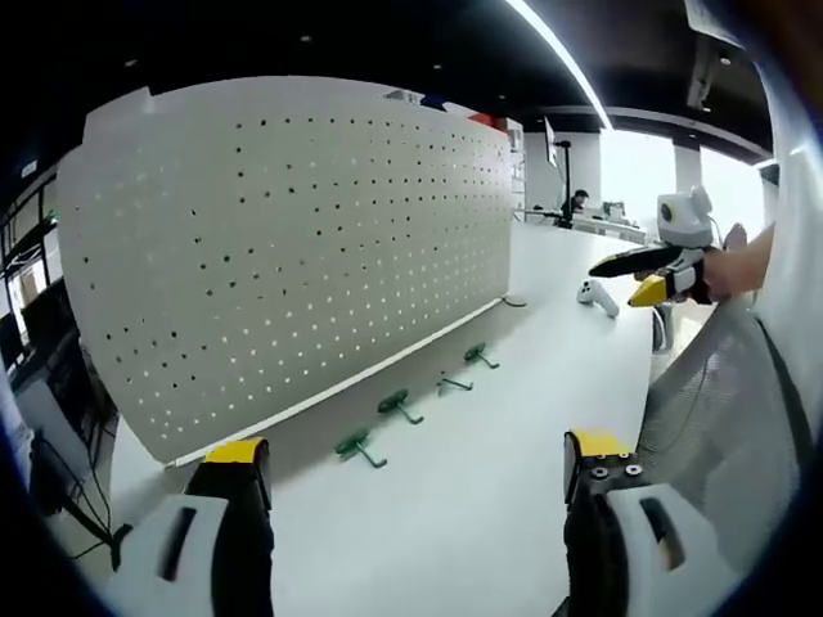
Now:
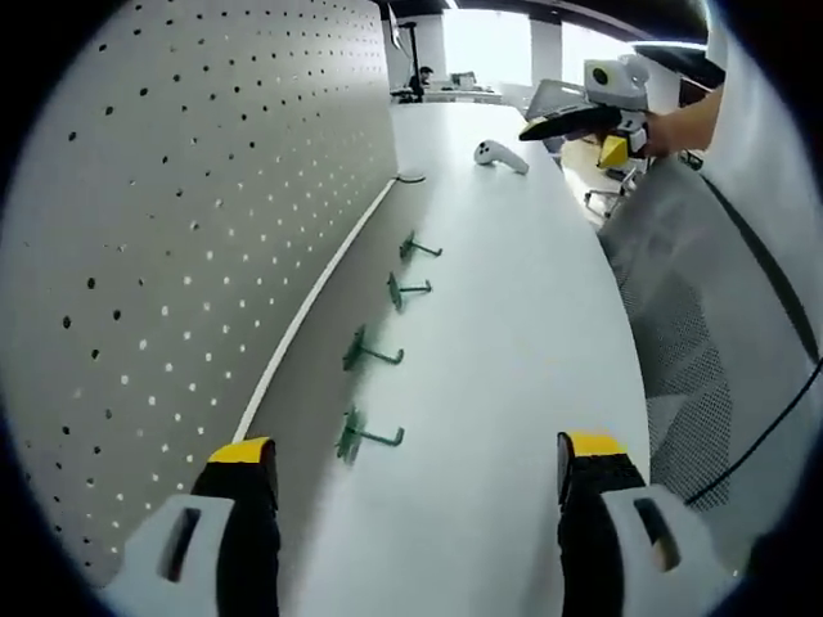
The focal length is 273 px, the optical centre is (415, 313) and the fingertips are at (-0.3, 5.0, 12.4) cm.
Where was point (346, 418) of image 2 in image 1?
[358, 435]
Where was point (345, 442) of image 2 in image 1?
[347, 448]
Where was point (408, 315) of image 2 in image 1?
[443, 399]
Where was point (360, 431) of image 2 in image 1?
[361, 448]
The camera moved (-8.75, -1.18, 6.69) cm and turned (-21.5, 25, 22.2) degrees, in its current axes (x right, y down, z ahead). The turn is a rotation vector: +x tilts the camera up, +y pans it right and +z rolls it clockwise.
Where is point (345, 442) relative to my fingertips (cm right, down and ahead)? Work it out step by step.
Same point in image 1: (347, 448)
Lens distortion: too large to triangulate
Depth: about 18.1 cm
Right of the camera: about -5.2 cm
Down from the camera: about 9.5 cm
Offset = (right, down, depth) - fingertips = (-5.2, 9.5, 18.1) - (-0.3, 5.0, 12.4) = (-4.9, 4.5, 5.7) cm
Between the fingers? no
